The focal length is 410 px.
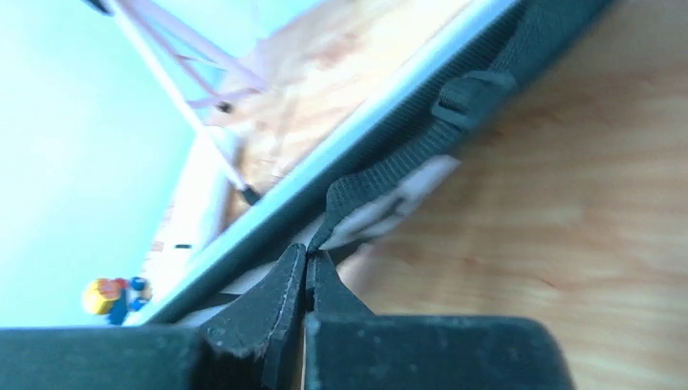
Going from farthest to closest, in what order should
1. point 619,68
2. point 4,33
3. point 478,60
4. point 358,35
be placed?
point 4,33 > point 358,35 > point 619,68 > point 478,60

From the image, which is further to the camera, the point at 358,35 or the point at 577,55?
the point at 358,35

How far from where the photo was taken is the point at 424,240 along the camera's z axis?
1.062 feet

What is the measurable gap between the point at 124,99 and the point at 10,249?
1.130 feet

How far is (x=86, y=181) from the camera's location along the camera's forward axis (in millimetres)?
752

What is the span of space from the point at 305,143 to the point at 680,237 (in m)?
0.391

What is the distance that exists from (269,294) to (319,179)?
0.081 m

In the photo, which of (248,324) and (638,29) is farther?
(638,29)

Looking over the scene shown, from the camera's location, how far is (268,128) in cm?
62.4

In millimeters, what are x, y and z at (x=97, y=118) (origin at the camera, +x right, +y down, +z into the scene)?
(-480, -150, 775)

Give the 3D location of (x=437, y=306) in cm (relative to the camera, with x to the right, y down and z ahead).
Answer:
(6.5, 7.9, 29.0)

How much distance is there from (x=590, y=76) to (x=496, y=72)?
6.36 inches

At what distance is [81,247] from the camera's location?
2.422ft

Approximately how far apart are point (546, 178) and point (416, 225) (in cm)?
10.2

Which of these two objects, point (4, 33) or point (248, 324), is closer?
point (248, 324)

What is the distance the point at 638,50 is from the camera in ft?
0.887

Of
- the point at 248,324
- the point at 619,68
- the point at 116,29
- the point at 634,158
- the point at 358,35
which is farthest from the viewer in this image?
the point at 116,29

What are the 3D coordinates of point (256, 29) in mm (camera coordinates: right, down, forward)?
(-179, -338, 836)

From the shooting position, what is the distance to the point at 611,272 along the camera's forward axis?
225 millimetres

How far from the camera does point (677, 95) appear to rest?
242 millimetres

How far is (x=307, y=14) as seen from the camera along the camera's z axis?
0.709 m

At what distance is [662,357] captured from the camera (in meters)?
0.196

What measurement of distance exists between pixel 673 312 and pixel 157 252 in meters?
0.745
